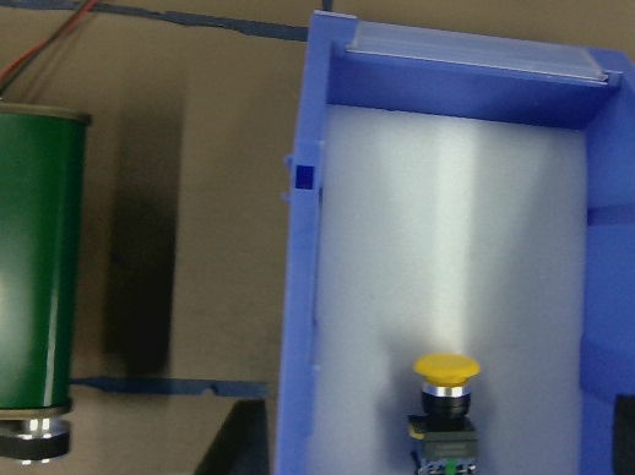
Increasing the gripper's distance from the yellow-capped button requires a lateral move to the left.
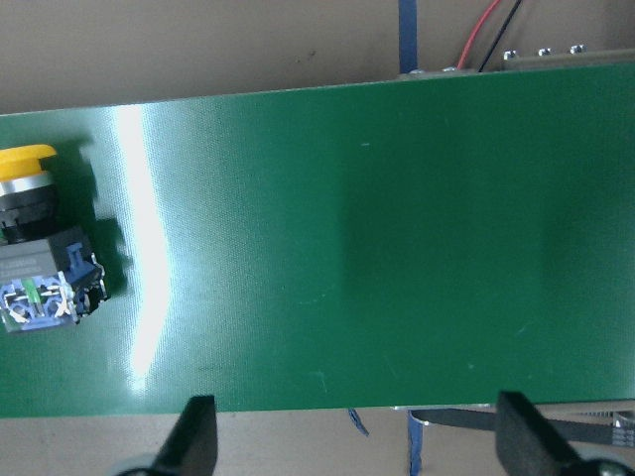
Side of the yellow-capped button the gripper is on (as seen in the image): right
